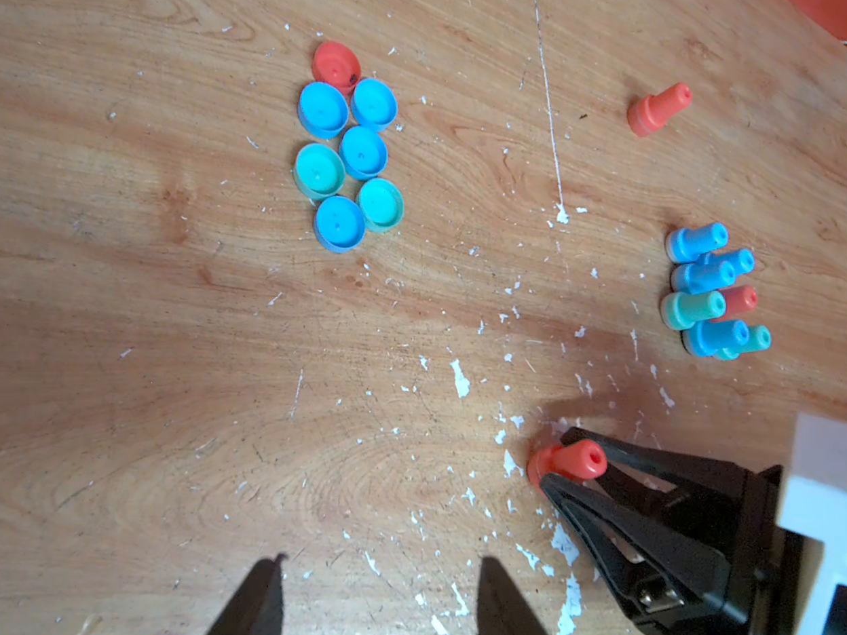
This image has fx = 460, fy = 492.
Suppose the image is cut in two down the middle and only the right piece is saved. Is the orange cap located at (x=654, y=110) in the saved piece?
Yes.
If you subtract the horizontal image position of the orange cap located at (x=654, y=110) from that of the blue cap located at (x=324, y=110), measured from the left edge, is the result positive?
No.
